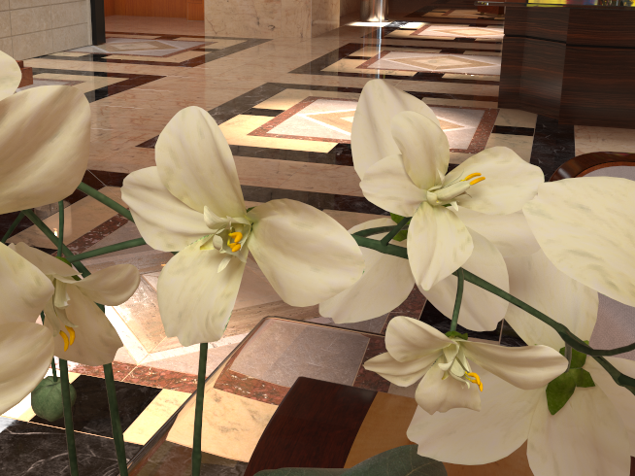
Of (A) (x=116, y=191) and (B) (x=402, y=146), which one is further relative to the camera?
(A) (x=116, y=191)

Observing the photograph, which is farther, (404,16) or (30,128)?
(404,16)

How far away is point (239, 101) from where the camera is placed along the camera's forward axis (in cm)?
594

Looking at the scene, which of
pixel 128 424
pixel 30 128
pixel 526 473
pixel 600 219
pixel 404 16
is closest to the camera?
pixel 30 128

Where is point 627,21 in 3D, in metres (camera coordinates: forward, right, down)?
(5.12, 1.84, -1.28)

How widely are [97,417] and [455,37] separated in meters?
8.58

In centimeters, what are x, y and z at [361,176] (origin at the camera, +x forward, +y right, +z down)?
(50, 3, -4)

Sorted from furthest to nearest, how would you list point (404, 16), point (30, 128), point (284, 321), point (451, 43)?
1. point (404, 16)
2. point (451, 43)
3. point (284, 321)
4. point (30, 128)

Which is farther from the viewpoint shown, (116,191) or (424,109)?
(116,191)

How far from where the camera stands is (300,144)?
477 cm

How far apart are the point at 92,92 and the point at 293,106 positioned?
153 centimetres

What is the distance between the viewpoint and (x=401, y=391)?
1256mm

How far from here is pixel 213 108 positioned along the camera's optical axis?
224 inches

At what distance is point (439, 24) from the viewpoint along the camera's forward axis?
1130 cm

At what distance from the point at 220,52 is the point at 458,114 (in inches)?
134

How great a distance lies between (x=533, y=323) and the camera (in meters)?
0.53

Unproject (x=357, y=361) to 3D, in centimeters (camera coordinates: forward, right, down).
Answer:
(134, 6, 19)

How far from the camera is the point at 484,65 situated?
7.79m

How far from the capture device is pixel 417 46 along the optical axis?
9080mm

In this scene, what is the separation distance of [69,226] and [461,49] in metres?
6.36

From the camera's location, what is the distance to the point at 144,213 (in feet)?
1.08

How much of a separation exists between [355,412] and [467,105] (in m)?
4.99

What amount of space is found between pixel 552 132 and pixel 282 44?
14.8ft
